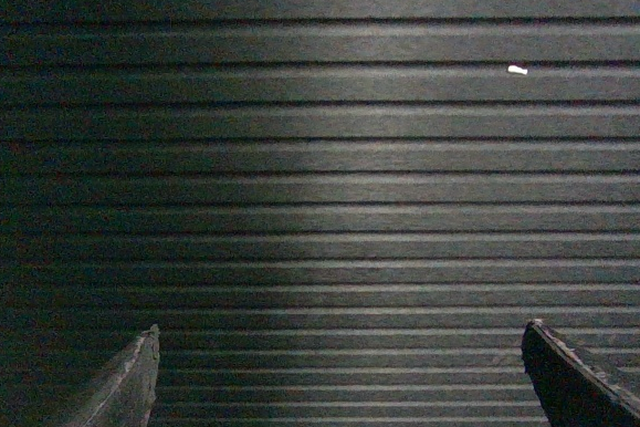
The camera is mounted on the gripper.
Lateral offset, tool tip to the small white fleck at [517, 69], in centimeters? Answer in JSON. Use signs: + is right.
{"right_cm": 11.9}
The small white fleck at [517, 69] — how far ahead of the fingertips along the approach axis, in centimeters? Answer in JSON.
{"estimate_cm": 20.4}
